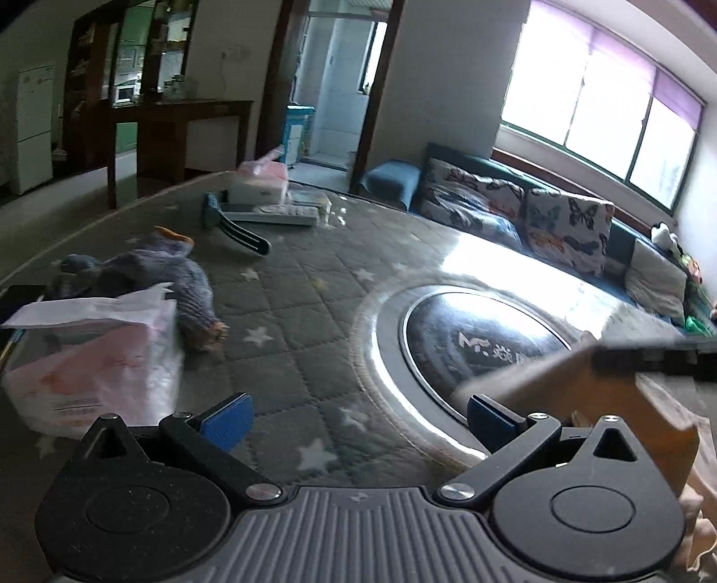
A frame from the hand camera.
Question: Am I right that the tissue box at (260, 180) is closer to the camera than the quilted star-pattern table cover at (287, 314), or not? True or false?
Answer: false

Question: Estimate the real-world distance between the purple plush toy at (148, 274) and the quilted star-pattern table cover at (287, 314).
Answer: ~131mm

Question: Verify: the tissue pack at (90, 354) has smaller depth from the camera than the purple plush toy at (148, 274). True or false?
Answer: true

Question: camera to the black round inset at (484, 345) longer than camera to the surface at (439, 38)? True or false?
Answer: false

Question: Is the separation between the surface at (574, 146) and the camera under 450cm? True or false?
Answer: true

